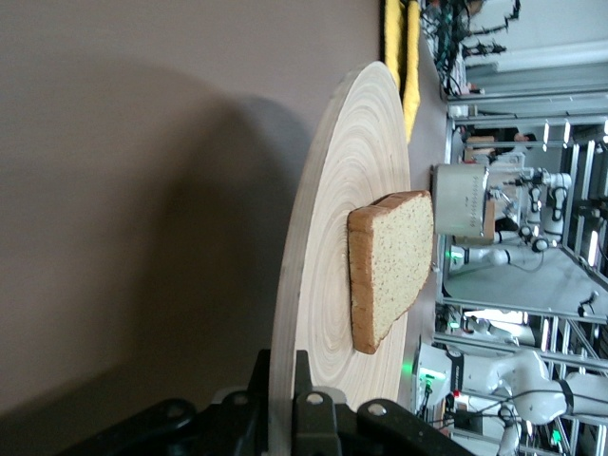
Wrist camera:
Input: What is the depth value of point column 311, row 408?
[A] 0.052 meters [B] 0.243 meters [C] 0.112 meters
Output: C
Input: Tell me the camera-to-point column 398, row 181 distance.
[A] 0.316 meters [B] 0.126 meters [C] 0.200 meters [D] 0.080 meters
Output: A
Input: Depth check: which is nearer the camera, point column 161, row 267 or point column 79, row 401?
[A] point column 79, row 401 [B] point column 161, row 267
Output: A
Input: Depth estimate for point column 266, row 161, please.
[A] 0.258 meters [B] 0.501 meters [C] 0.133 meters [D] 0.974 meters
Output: A
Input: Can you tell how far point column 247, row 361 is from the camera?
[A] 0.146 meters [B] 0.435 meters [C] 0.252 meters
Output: C
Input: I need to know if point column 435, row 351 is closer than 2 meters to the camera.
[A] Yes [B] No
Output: A
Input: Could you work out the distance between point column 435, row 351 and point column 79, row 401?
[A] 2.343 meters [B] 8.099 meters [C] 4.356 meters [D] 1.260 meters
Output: D
